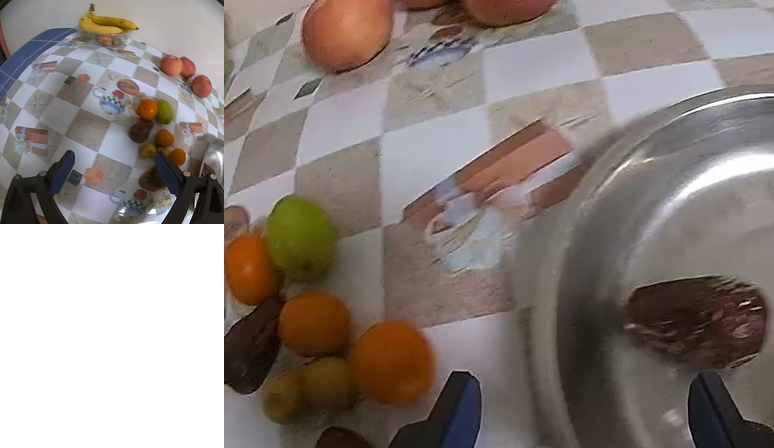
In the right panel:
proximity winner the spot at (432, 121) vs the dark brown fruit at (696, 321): The dark brown fruit at (696, 321).
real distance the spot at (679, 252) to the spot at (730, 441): 13.2 centimetres.
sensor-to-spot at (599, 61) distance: 26.1 centimetres.
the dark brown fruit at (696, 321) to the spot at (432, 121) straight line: 18.7 centimetres.
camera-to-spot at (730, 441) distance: 7.2 centimetres.
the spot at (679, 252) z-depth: 19.6 centimetres.
